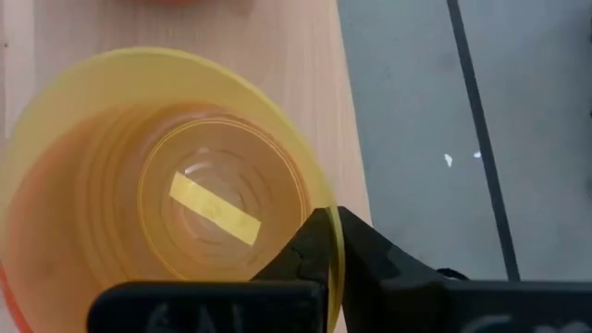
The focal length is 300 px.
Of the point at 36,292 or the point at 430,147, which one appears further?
the point at 430,147

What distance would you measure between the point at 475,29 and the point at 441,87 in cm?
42.0

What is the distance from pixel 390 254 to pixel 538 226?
1.804m

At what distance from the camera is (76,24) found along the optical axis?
0.181 meters

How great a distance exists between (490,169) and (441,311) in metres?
1.661

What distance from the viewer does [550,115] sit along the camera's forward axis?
61.41 inches

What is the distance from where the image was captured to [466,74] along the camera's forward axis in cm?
148.3

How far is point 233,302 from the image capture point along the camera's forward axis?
0.115 ft

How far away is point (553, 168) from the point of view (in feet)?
4.945

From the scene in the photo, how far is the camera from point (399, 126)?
135.4 cm

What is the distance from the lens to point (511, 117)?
1.502 metres

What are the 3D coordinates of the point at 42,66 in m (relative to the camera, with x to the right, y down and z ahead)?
(-0.150, -0.060, 0.174)

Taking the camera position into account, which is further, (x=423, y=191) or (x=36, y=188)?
(x=423, y=191)

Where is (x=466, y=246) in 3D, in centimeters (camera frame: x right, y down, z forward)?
(76.1, 35.0, 133.1)

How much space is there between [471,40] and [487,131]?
1.597ft

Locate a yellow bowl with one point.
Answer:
[166, 203]

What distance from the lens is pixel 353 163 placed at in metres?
0.206

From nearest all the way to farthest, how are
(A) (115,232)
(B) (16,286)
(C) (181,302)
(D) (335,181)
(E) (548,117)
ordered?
(C) (181,302) → (B) (16,286) → (A) (115,232) → (D) (335,181) → (E) (548,117)
